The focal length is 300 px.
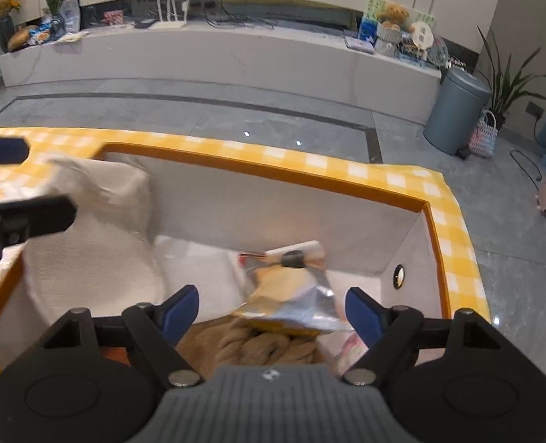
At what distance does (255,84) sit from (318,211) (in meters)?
1.388

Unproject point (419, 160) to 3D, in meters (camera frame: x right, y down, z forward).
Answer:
(0.637, -0.268, 1.179)

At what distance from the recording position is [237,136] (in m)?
1.163

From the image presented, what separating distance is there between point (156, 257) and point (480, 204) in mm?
1233

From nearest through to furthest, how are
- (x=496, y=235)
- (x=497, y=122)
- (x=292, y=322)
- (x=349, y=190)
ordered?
(x=292, y=322)
(x=349, y=190)
(x=496, y=235)
(x=497, y=122)

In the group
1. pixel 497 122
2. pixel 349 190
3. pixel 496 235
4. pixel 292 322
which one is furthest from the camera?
pixel 497 122

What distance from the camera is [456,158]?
1230mm

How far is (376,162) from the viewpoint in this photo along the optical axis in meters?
1.143

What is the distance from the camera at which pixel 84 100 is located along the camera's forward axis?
4.340ft

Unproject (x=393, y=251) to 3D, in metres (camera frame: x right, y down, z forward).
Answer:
(0.115, 0.028, 0.269)

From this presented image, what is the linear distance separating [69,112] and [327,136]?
1339mm

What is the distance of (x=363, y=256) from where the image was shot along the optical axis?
0.922ft

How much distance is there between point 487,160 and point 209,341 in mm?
1649

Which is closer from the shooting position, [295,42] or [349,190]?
[349,190]

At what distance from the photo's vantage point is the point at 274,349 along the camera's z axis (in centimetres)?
19.3

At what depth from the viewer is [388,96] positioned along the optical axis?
133.6 cm

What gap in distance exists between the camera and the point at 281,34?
1.269m

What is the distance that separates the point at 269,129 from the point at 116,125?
69.5cm

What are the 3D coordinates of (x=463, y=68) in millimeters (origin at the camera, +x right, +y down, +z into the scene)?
(1055, -854, 1254)

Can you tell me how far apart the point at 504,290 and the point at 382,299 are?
839mm

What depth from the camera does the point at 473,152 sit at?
1.284 m

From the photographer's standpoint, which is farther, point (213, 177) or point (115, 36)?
point (115, 36)

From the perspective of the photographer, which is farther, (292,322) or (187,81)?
(187,81)
